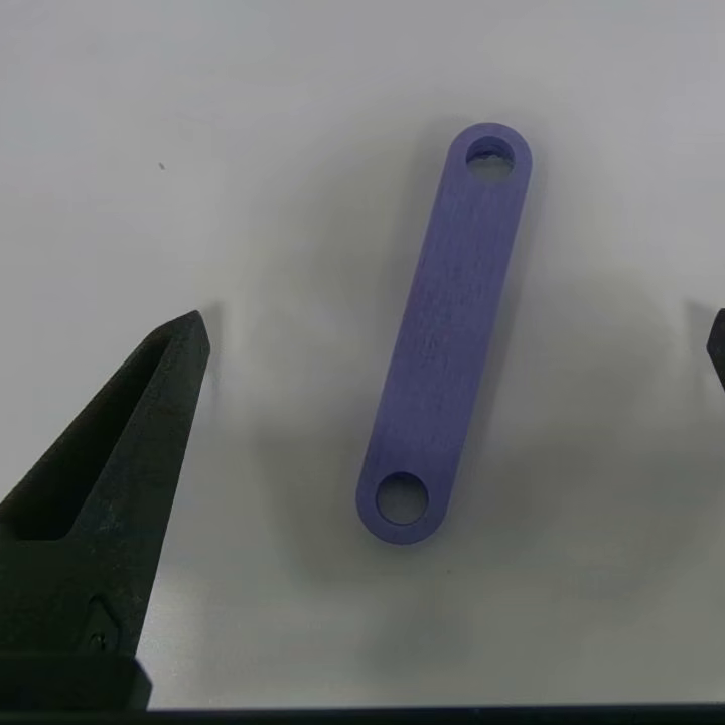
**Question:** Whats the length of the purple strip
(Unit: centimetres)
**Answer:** 8.8

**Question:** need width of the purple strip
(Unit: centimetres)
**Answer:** 1.8

